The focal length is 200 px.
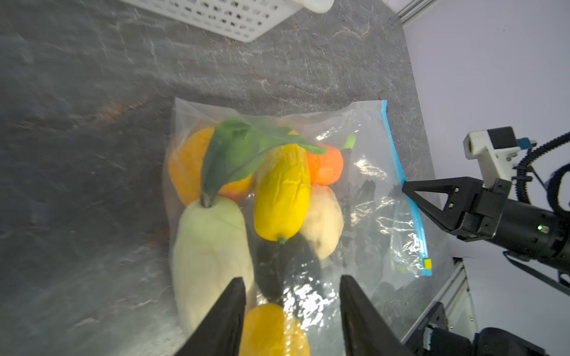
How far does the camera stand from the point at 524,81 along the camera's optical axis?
46.8 cm

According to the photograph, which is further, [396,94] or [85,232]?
[396,94]

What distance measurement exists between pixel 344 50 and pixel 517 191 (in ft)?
1.08

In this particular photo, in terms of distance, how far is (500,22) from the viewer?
0.49 metres

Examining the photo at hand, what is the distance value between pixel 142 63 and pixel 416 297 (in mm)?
543

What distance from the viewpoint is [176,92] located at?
0.19m

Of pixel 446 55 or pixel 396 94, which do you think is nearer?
pixel 396 94

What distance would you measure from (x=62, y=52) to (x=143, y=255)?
154 millimetres

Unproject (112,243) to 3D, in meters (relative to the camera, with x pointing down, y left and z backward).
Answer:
(0.047, 0.130, -0.148)

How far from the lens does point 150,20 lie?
187 mm

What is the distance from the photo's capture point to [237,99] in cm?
22.8

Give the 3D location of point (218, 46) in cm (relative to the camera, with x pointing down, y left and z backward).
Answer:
(-13.5, 7.9, -22.5)

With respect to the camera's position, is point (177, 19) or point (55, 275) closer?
point (55, 275)

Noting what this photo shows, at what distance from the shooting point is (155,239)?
0.536 ft

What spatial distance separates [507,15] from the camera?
0.48m

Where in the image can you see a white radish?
[209,252]

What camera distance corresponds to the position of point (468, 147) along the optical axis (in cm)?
28.8

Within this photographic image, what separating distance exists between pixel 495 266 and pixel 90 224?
0.82 metres
